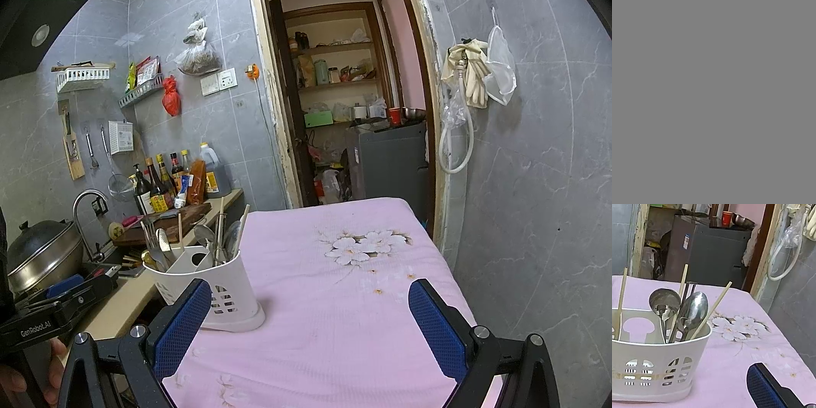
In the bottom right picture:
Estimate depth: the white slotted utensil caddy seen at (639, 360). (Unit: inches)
~9.5 in
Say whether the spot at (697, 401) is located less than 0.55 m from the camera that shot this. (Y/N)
Y
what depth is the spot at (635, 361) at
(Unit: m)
~0.242 m
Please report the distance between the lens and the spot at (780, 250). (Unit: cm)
~103.6 cm
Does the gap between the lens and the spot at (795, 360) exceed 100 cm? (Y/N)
N
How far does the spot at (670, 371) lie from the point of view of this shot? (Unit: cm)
~27.3 cm
